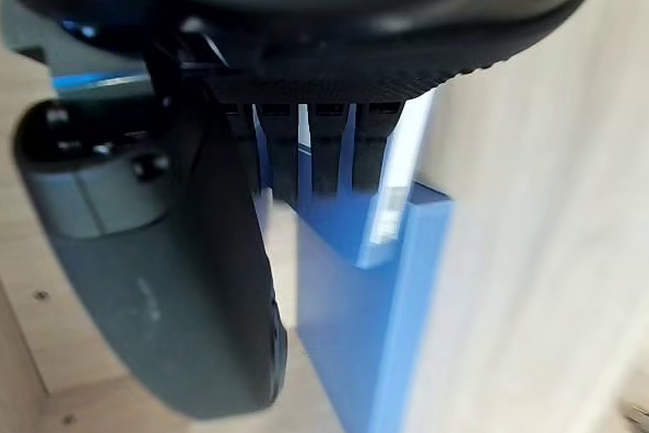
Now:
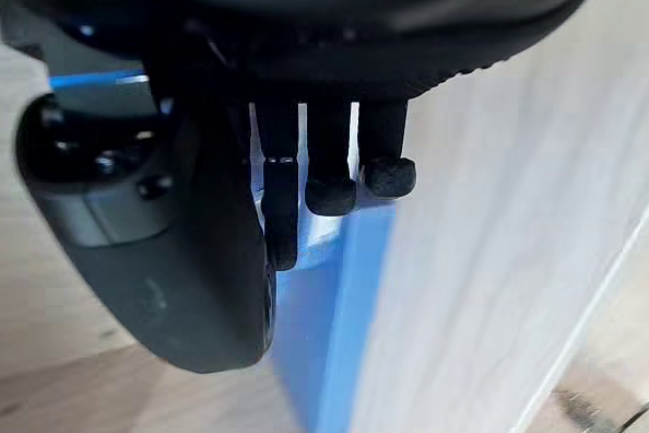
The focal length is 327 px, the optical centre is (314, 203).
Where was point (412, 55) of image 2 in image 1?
on the gripper
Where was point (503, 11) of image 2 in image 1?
on the gripper
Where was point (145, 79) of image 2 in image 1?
on the gripper
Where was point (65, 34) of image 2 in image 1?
on the gripper
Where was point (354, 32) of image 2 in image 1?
on the gripper
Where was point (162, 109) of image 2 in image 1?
on the gripper
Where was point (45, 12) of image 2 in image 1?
on the gripper
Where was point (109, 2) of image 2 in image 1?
on the gripper
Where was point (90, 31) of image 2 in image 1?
on the gripper
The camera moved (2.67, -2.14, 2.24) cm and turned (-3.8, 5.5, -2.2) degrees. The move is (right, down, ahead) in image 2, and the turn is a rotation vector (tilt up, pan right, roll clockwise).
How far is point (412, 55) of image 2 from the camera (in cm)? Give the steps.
In image 1: it moves with the camera, so can't triangulate
Estimated depth ≈ 5.7 cm
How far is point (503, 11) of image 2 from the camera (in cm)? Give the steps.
In image 1: it moves with the camera, so can't triangulate
Estimated depth ≈ 5.0 cm
